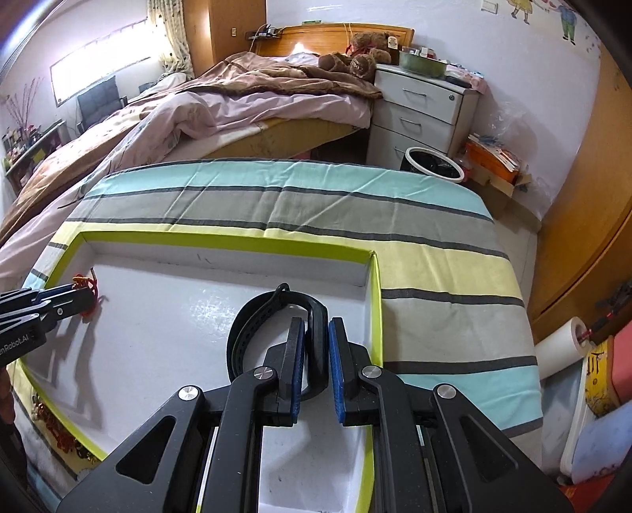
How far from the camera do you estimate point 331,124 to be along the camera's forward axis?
850mm

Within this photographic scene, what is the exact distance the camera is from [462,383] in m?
0.12

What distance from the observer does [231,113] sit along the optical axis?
634 millimetres

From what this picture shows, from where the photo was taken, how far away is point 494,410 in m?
0.10

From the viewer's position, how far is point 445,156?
2.693 feet

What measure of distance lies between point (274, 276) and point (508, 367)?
0.587 feet

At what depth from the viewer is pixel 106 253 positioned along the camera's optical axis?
172mm

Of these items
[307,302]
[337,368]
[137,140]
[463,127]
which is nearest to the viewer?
[337,368]

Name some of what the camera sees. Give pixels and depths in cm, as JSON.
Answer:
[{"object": "black wristband", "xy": [273, 315], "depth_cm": 14.7}]

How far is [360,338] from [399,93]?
3.431 feet

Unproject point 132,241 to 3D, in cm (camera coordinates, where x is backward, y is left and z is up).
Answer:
(-16.0, 15.0, 1.9)

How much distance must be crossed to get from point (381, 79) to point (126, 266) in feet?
3.62

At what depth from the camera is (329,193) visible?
0.734 feet

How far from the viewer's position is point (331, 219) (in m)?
0.20

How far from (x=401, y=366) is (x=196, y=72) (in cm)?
281.9

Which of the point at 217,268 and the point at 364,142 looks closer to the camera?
the point at 217,268

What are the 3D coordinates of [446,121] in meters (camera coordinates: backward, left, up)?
(-0.729, -0.522, 0.565)

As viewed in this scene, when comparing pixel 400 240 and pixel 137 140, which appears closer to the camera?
pixel 400 240
